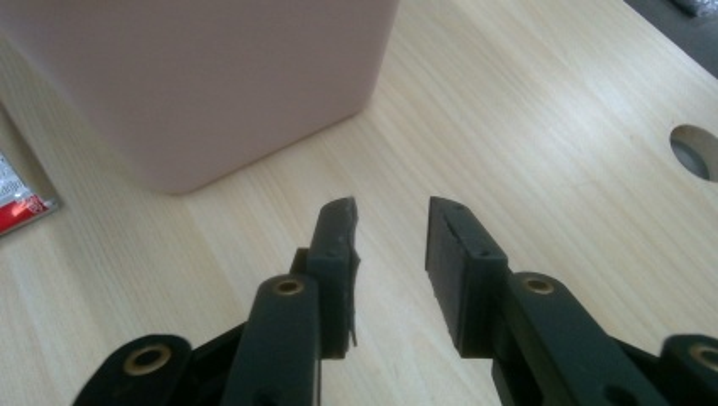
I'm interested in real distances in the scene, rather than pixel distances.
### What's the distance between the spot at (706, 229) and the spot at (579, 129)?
104 millimeters

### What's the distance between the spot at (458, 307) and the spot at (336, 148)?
159 millimeters

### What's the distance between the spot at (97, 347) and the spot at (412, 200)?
170 millimeters

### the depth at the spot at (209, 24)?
121 millimeters

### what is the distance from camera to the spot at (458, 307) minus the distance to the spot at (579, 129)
-187 millimeters

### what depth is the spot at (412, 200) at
217 millimeters

